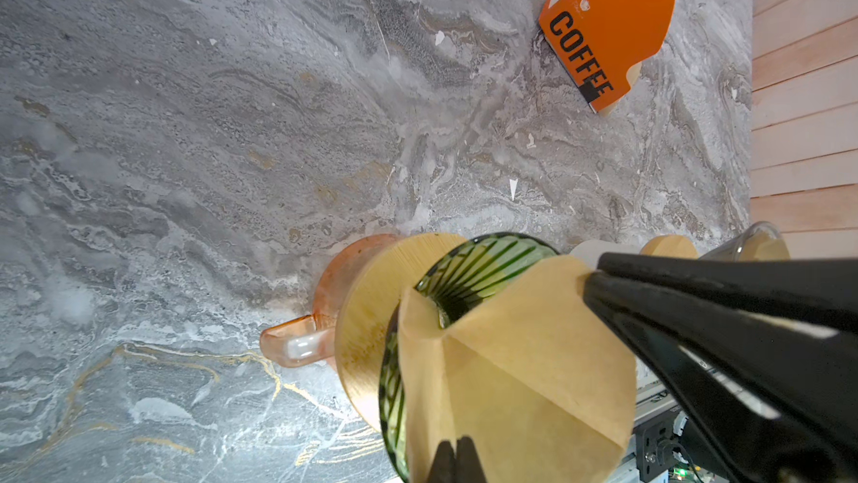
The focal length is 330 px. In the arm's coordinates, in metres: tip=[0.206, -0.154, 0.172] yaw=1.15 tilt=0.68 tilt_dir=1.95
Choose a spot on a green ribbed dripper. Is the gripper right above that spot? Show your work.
Green ribbed dripper: pixel (483, 268)
Going straight down, the gripper lands at: (383, 390)
Error right in the image: about 0.023 m
Error up in the image: about 0.052 m
Image right, in the arm's axes = (cos(yaw), sin(yaw)) = (cos(1.15), sin(1.15)) = (0.408, 0.913)
Image up, in the arm's axes = (-sin(yaw), cos(yaw)) = (-0.913, 0.408)
Move = error right * image right + error up * image up = 0.023 * (0.408, 0.913) + 0.052 * (-0.913, 0.408) = (-0.038, 0.042) m
Target = tip + move = (0.206, -0.154) + (-0.038, 0.042) = (0.168, -0.112) m
Distance to move = sqrt((-0.038)^2 + 0.042^2) = 0.057 m
Lined up (within 0.02 m)? 0.057 >= 0.02, so no
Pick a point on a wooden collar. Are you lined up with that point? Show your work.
Wooden collar: pixel (371, 313)
Going straight down, the gripper lands at: (383, 390)
Error right in the image: about -0.006 m
Error up in the image: about 0.033 m
Image right, in the arm's axes = (cos(yaw), sin(yaw)) = (cos(1.15), sin(1.15)) = (0.408, 0.913)
Image up, in the arm's axes = (-sin(yaw), cos(yaw)) = (-0.913, 0.408)
Move = error right * image right + error up * image up = -0.006 * (0.408, 0.913) + 0.033 * (-0.913, 0.408) = (-0.033, 0.008) m
Target = tip + move = (0.206, -0.154) + (-0.033, 0.008) = (0.173, -0.146) m
Distance to move = sqrt((-0.033)^2 + 0.008^2) = 0.034 m
Lined up (within 0.02 m)? 0.034 >= 0.02, so no
